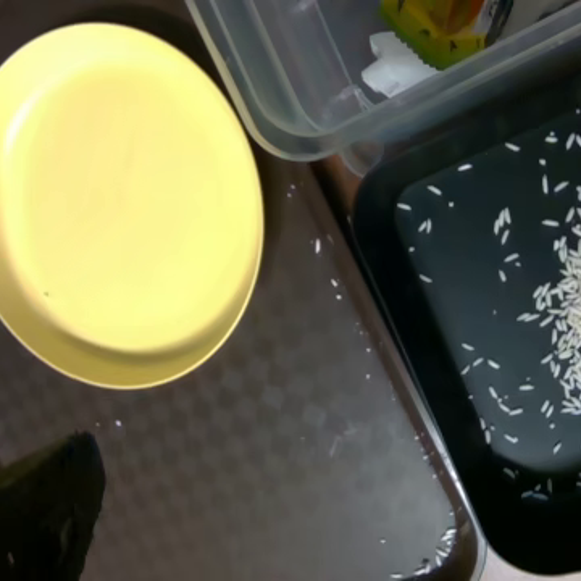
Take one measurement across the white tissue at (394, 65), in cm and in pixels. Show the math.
Actual span: about 2.0 cm
Edge pixels: (373, 91), (408, 49)
Span in pixels = sqrt((408 - 373)^2 + (91 - 49)^2) = 55 px
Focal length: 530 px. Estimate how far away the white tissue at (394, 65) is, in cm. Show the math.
Depth = focal length * actual span / span in pixels = 530 * 2.0 / 55 = 19.3 cm
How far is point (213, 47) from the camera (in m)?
0.15
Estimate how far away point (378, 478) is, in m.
0.27
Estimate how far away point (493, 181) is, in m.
0.23
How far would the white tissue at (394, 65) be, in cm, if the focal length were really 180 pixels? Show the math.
Depth = focal length * actual span / span in pixels = 180 * 2.0 / 55 = 6.5 cm
